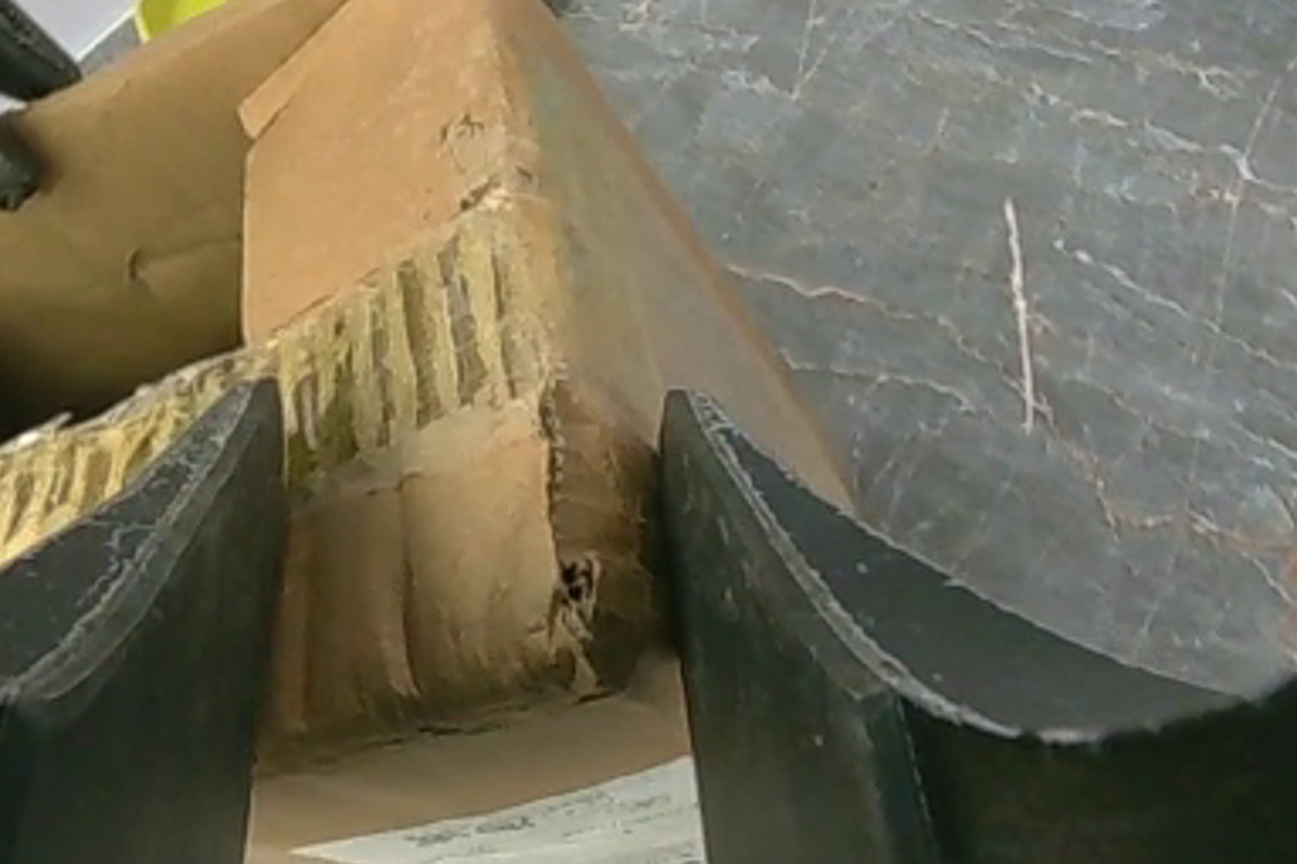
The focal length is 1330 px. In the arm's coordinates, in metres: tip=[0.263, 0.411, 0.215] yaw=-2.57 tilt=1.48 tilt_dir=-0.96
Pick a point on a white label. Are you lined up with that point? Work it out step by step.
White label: at (604, 858)
Going straight down, the gripper lands at: (478, 422)
Offset right in the image ≈ -0.015 m, ignoring height (the point only appears right of the landing spot because of the viewpoint)
Offset up in the image ≈ -0.032 m
Image right, in the arm's axes = (cos(yaw), sin(yaw)) = (cos(-2.57), sin(-2.57)) = (-0.841, -0.541)
Image up, in the arm's axes = (-sin(yaw), cos(yaw)) = (0.541, -0.841)
Move = offset right · image right + offset up · image up = -0.015 · (-0.841, -0.541) + (-0.032) · (0.541, -0.841) = (-0.005, 0.035) m
New position = tip + move = (0.263, 0.411) + (-0.005, 0.035) = (0.258, 0.446) m
Length of the move = √((-0.005)² + 0.035²) = 0.035 m
Lined up (within 0.02 m)? 0.035 ≥ 0.02, so no
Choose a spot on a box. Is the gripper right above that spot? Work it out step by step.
Box: at (360, 191)
Going straight down, the gripper lands at: (478, 422)
Offset right in the image ≈ -0.013 m
Offset up in the image ≈ 0.032 m
Image right, in the arm's axes = (cos(yaw), sin(yaw)) = (cos(-2.57), sin(-2.57)) = (-0.841, -0.541)
Image up, in the arm's axes = (-sin(yaw), cos(yaw)) = (0.541, -0.841)
Move = offset right · image right + offset up · image up = -0.013 · (-0.841, -0.541) + 0.032 · (0.541, -0.841) = (0.028, -0.020) m
New position = tip + move = (0.263, 0.411) + (0.028, -0.020) = (0.291, 0.391) m
Length of the move = √(0.028² + (-0.020)²) = 0.034 m
Lined up (within 0.02 m)? 0.034 ≥ 0.02, so no
